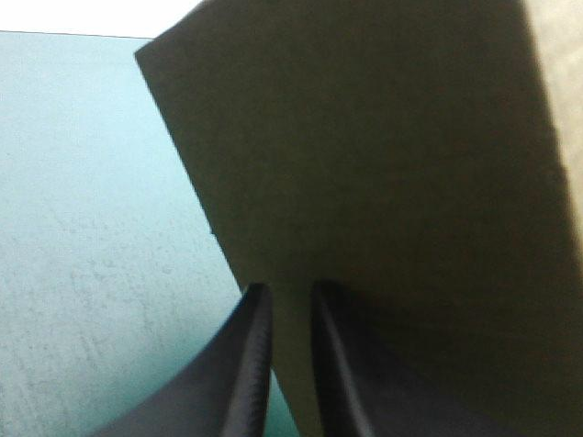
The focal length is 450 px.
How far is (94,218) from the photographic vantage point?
0.445m

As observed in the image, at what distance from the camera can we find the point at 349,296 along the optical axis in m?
0.114

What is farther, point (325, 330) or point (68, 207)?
point (68, 207)

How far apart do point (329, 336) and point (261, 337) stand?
1.4 centimetres

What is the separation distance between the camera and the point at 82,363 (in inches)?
14.38

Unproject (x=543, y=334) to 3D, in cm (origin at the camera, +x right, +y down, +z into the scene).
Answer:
(4.7, 2.1, 8.6)

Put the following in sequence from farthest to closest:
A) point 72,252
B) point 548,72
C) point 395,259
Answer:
point 72,252 → point 395,259 → point 548,72

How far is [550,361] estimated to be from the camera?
8.8 cm

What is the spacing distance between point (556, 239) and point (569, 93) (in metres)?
0.024

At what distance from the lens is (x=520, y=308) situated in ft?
0.285

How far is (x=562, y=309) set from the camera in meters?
0.082

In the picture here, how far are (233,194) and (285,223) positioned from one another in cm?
1.9

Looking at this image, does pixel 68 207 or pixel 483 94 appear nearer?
pixel 483 94

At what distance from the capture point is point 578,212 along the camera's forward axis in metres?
0.074

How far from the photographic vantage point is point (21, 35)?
1.782 ft

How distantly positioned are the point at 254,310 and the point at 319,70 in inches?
2.07

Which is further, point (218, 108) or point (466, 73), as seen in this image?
point (218, 108)

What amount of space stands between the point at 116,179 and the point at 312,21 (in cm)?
43.9

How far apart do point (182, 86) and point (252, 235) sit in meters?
0.045

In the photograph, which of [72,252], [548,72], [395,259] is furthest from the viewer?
[72,252]

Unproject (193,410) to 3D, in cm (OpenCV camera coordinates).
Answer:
(-1.4, 2.7, 6.6)

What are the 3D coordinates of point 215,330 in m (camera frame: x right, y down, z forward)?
(-0.071, 0.105, 0.433)

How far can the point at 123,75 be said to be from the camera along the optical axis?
582mm
